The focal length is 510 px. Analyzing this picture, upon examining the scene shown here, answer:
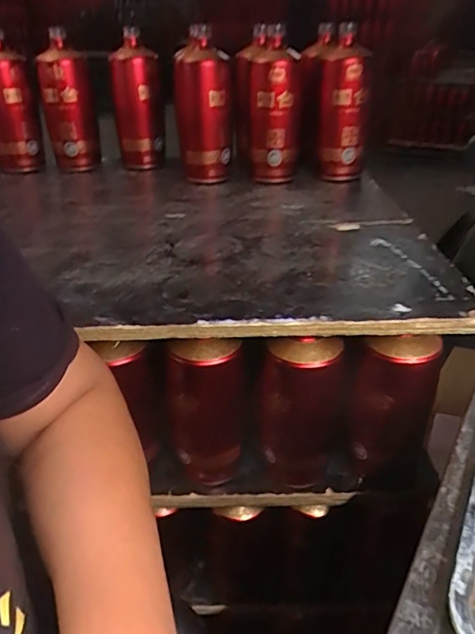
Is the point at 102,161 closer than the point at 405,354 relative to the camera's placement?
No

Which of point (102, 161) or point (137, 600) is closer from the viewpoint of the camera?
point (137, 600)

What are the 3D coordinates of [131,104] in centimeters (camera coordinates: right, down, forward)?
(-17.9, -35.7, 85.6)

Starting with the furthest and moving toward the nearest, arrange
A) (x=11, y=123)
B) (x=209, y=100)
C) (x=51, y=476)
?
1. (x=11, y=123)
2. (x=209, y=100)
3. (x=51, y=476)

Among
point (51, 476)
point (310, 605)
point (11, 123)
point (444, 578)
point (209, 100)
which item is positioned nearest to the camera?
point (51, 476)

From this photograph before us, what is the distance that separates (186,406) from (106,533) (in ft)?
0.81

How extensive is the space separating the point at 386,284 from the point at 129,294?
24.5 centimetres

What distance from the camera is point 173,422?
51.2 centimetres

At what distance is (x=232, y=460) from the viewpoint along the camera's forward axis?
555mm

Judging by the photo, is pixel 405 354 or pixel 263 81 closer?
pixel 405 354

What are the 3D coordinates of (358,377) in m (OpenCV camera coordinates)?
(0.118, 0.059, 0.493)

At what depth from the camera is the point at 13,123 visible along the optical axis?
85.7cm

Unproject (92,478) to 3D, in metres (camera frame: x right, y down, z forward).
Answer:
(-0.081, 0.090, 0.280)

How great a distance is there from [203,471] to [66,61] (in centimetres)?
68.3

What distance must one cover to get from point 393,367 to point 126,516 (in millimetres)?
298

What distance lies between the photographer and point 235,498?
1.781ft

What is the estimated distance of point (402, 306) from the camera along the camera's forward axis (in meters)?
0.44

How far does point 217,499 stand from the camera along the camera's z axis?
1.793 ft

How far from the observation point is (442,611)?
29.0 cm

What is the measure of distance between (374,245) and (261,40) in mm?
476

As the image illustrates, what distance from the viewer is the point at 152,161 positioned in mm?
904

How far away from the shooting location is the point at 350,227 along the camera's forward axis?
24.59 inches

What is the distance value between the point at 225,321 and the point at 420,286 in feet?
0.66
